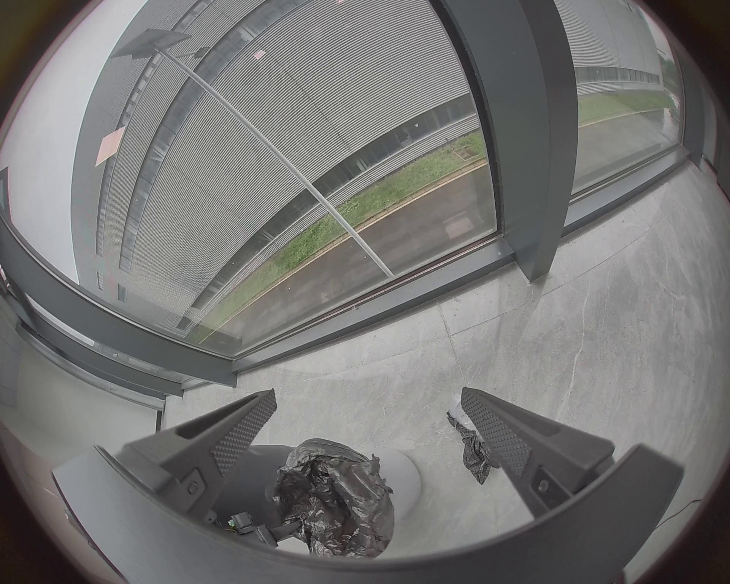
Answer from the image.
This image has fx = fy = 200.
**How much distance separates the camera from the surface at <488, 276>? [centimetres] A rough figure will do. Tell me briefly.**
About 50 cm.

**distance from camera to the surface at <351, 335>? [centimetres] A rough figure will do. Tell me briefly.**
The surface at <351, 335> sits about 69 cm away.

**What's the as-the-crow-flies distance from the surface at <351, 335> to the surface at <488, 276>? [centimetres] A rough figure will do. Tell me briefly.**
approx 48 cm

